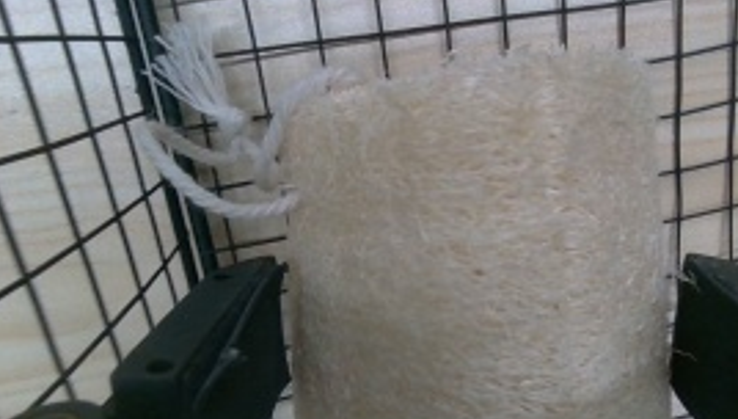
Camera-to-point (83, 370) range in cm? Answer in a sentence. The distance from the camera to point (83, 370) is 14.5 cm.
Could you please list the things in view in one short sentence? A cream loofah with a white cord, dark gripper jaws, black wire grid panels and pale wood behind them.
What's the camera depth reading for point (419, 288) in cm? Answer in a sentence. Point (419, 288) appears at a camera distance of 6.6 cm.
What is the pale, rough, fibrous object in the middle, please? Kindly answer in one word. Loofah
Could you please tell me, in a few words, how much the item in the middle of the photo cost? Can't tell from the photo.
